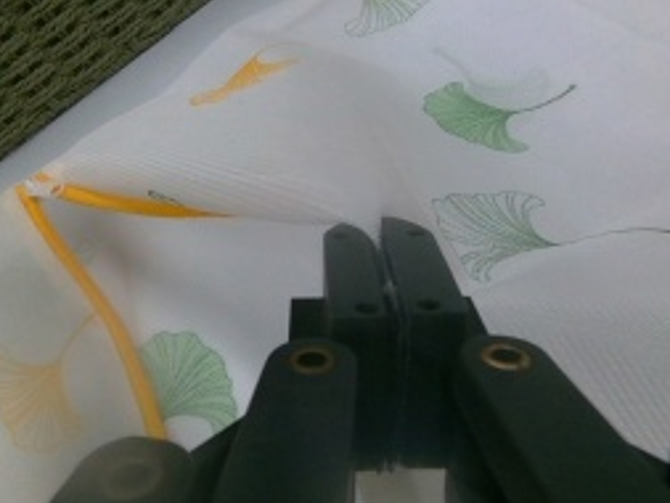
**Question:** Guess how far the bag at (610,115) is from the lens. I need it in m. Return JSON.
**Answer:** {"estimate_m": 0.22}

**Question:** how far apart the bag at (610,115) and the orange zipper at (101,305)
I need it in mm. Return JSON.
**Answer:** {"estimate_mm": 214}

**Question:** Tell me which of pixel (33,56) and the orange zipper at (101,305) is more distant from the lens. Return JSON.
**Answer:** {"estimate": "pixel (33,56)"}

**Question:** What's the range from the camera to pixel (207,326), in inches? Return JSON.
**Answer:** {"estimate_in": 9}

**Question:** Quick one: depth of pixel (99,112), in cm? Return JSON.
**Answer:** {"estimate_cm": 31}

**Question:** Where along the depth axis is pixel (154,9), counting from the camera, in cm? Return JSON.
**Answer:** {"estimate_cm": 31}

